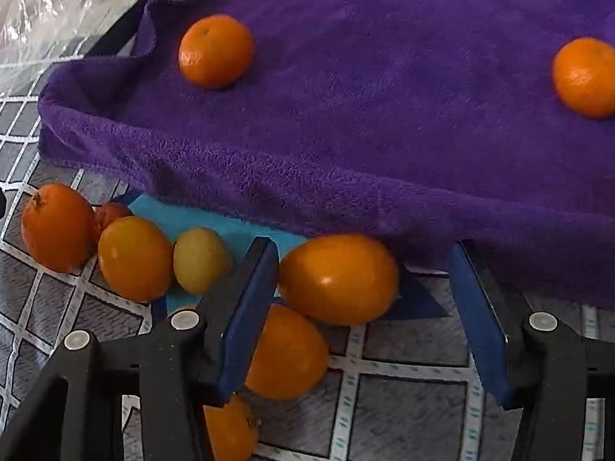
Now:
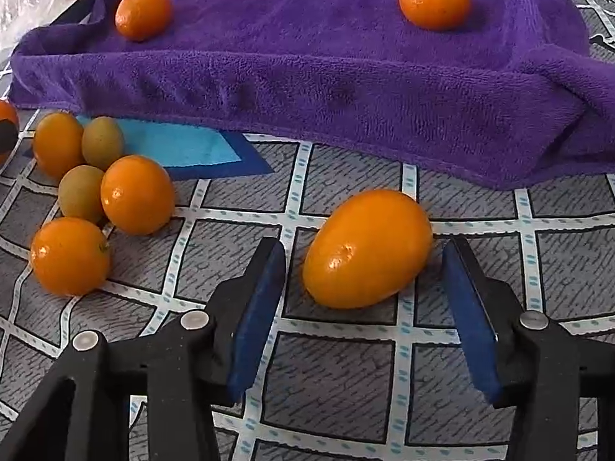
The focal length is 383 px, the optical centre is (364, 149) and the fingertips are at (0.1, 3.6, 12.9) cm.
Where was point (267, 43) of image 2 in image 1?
[398, 116]
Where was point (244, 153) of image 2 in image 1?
[407, 289]
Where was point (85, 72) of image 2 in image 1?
[158, 158]
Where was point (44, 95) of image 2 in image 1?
[88, 154]
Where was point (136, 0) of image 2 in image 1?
[207, 37]
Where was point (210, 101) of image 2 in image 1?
[359, 224]
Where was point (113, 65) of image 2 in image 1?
[208, 163]
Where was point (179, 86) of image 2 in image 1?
[315, 206]
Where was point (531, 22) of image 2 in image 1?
out of view
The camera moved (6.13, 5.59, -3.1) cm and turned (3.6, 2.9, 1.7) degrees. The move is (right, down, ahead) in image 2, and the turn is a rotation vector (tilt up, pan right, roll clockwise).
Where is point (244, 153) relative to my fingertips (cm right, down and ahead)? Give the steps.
In image 1: (407, 289)
Lens distortion: small
With the camera's turn undone = (407, 289) rotated by (-3.6, -2.9, -1.7) degrees = (393, 315)
Disparity in y = 315 - 153 = 162 px
Pixels from centre = 315 - 149 = 166 px
Depth = (focal length * move down - pixels from centre * move ahead) / disparity = (383 * 5.59 - 166 * (-3.1)) / 162 = (2140.97 - (-514.6)) / 162 = 2655.57 / 162 = 16.4 cm
Right of the camera ≈ -5.3 cm
Down from the camera ≈ 0.2 cm
From the fingertips = (right, down, depth) - fingertips = (-5.3, 0.2, 16.4) - (0.1, 3.6, 12.9) = (-5.4, -3.4, 3.5) cm
Would closing now pinch that exact spot? no
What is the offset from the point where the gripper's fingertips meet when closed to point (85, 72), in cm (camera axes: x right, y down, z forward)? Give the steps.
In image 1: (158, 158)
Lens distortion: too large to triangulate
Estimated depth ≈ 16.4 cm
Right of the camera ≈ -15.1 cm
Down from the camera ≈ -4.2 cm
From the fingertips = (right, down, depth) - fingertips = (-15.1, -4.2, 16.4) - (0.1, 3.6, 12.9) = (-15.2, -7.8, 3.5) cm
Would closing now pinch that exact spot? no
